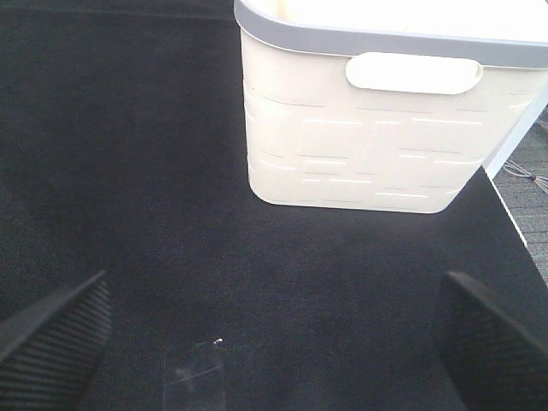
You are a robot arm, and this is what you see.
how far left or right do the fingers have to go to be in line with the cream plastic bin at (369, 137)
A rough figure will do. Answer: Right by 3 inches.
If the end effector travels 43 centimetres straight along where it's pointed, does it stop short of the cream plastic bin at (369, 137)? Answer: Nope.
